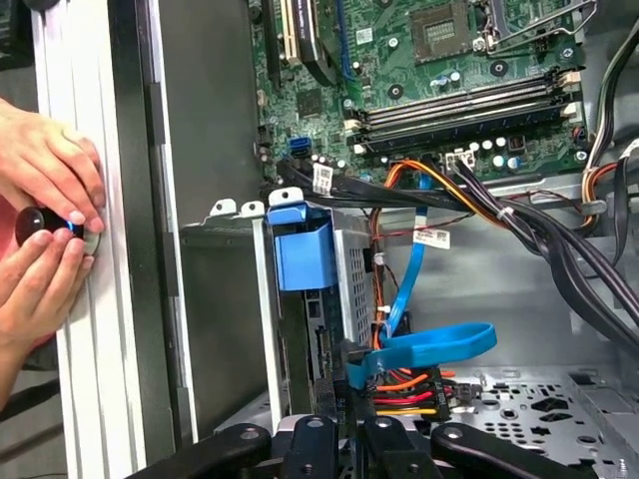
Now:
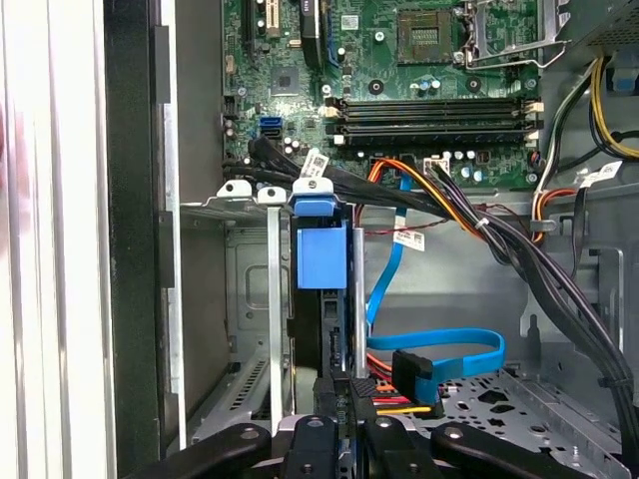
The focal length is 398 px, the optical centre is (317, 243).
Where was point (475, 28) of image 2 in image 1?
[492, 10]
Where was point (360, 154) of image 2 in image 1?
[384, 159]
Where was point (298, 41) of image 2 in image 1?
hidden
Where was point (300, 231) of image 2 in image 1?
[277, 238]
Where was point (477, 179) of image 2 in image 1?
[512, 166]
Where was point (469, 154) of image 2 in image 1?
[499, 141]
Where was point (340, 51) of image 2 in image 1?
[355, 65]
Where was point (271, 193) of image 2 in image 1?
[252, 207]
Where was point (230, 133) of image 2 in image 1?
[264, 158]
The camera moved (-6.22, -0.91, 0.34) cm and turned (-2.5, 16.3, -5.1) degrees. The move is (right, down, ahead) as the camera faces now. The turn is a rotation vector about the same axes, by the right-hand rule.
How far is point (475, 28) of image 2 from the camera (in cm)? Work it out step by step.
In image 1: (492, 10)
Lens distortion: small
With the camera's turn undone = (492, 10) rotated by (2.5, -16.3, 5.1) degrees = (391, 18)
Shift in x = 391 - 475 = -84 px
Pixels from centre = 391 - 317 = 74 px
Depth = (focal length * move right - pixels from centre * move ahead) / shift = (398 * (-6.22) - 74 * 0.34) / (-84) = (-2475.56 - 25.16) / (-84) = -2500.72 / (-84) = 29.8 cm
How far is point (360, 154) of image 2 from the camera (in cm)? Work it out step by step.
In image 1: (384, 159)
Lens distortion: small
With the camera's turn undone = (384, 159) rotated by (2.5, -16.3, 5.1) degrees = (278, 143)
Shift in x = 278 - 360 = -82 px
Pixels from centre = 278 - 317 = -39 px
Depth = (focal length * move right - pixels from centre * move ahead) / shift = (398 * (-6.22) - (-39) * 0.34) / (-82) = (-2475.56 - (-13.26)) / (-82) = -2462.3 / (-82) = 30.0 cm
